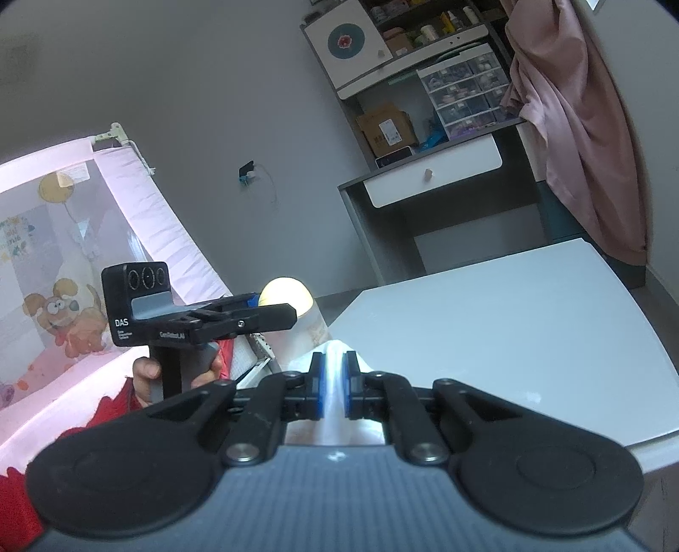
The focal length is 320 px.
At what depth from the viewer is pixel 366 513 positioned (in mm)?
41

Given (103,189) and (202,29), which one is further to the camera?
(202,29)

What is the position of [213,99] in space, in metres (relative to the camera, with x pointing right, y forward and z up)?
(-0.933, 1.971, 1.416)

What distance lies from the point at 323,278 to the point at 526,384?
203.0cm

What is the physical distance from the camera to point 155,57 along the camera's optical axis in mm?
1960

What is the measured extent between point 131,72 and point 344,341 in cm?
327.6

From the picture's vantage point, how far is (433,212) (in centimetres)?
161.6

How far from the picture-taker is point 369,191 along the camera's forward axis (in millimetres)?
1243

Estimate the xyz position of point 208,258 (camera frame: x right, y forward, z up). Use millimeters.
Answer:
(-1171, 2730, 251)

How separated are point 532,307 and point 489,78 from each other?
48.59 inches

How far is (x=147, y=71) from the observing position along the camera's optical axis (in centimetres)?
207.1

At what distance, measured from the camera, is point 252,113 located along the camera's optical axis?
6.192 ft

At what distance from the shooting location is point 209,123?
2.083m

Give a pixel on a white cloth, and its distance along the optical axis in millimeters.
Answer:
(332, 353), 127 millimeters

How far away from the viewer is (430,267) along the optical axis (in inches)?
69.64

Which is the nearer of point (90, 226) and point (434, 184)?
point (90, 226)

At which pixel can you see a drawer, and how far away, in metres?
(433, 175), 1.078 metres

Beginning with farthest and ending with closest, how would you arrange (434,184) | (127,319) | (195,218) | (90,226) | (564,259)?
(195,218) → (434,184) → (90,226) → (564,259) → (127,319)

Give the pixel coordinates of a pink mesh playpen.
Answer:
(84, 254)

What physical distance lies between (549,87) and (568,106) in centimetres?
10.0
